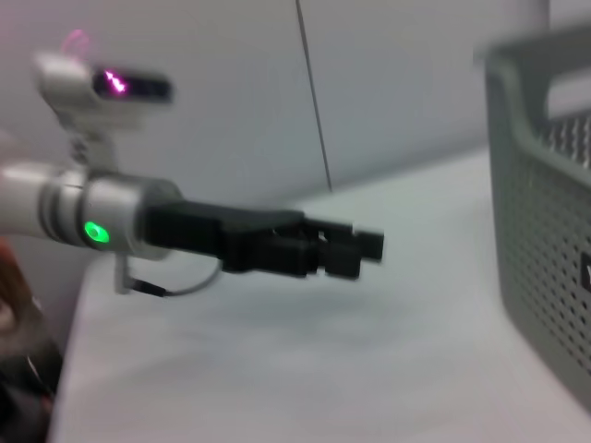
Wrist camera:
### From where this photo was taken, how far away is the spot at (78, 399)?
18.5 inches

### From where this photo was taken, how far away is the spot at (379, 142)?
29.4 inches

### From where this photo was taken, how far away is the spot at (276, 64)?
26.6 inches

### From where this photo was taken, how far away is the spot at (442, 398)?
15.3 inches

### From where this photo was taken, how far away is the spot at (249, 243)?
14.3 inches

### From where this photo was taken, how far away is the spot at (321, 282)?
22.0 inches

